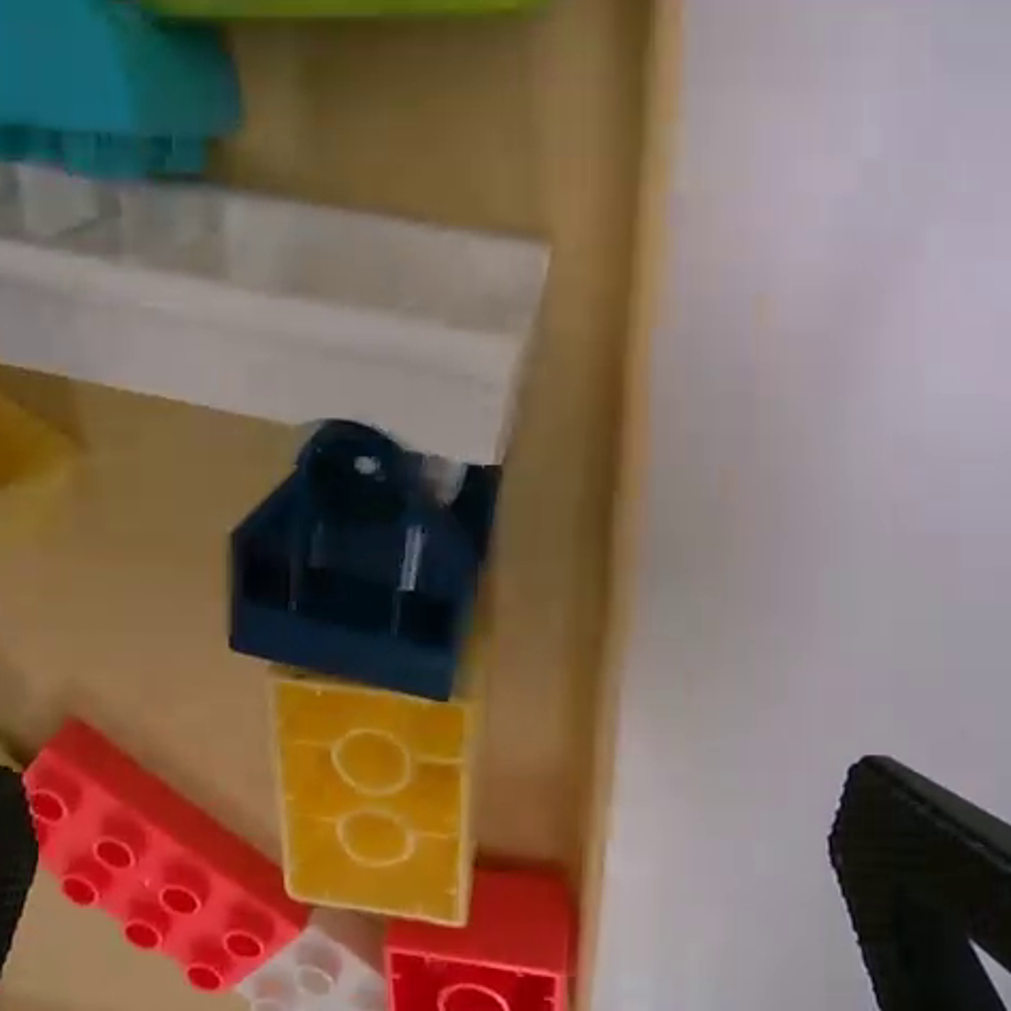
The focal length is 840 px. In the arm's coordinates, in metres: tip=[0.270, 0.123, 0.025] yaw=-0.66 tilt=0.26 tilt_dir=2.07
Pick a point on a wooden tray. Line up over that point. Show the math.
Wooden tray: pixel (617, 608)
Going straight down, the gripper lands at: (486, 663)
Error right in the picture ≈ 0.019 m
Error up in the picture ≈ 0.002 m
Picture right, in the arm's axes = (cos(yaw), sin(yaw)) = (cos(-0.66), sin(-0.66)) = (0.790, -0.613)
Picture up, in the arm's axes = (-sin(yaw), cos(yaw)) = (0.613, 0.790)
Move = error right × picture right + error up × picture up = 0.019 × (0.790, -0.613) + 0.002 × (0.613, 0.790) = (0.016, -0.010) m
Target = tip + move = (0.270, 0.123) + (0.016, -0.010) = (0.286, 0.113) m
Length of the move = √(0.016² + (-0.010)²) = 0.019 m
Lined up before moving (within 0.02 m)? 0.019 < 0.02, so yes
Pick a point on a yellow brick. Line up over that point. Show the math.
Yellow brick: pixel (374, 809)
Going straight down, the gripper lands at: (486, 663)
Error right in the picture ≈ -0.017 m
Error up in the picture ≈ -0.028 m
Picture right, in the arm's axes = (cos(yaw), sin(yaw)) = (cos(-0.66), sin(-0.66)) = (0.790, -0.613)
Picture up, in the arm's axes = (-sin(yaw), cos(yaw)) = (0.613, 0.790)
Move = error right × picture right + error up × picture up = -0.017 × (0.790, -0.613) + (-0.028) × (0.613, 0.790) = (-0.031, -0.012) m
Target = tip + move = (0.270, 0.123) + (-0.031, -0.012) = (0.239, 0.111) m
Length of the move = √((-0.031)² + (-0.012)²) = 0.033 m
Lined up before moving (within 0.02 m)? 0.033 ≥ 0.02, so no
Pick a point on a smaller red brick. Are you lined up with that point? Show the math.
Smaller red brick: pixel (480, 945)
Going straight down, the gripper lands at: (486, 663)
Error right in the picture ≈ 0.000 m
Error up in the picture ≈ -0.060 m
Picture right, in the arm's axes = (cos(yaw), sin(yaw)) = (cos(-0.66), sin(-0.66)) = (0.790, -0.613)
Picture up, in the arm's axes = (-sin(yaw), cos(yaw)) = (0.613, 0.790)
Move = error right × picture right + error up × picture up = 0.000 × (0.790, -0.613) + (-0.060) × (0.613, 0.790) = (-0.037, -0.047) m
Target = tip + move = (0.270, 0.123) + (-0.037, -0.047) = (0.233, 0.076) m
Length of the move = √((-0.037)² + (-0.047)²) = 0.060 m
Lined up (within 0.02 m)? 0.060 ≥ 0.02, so no
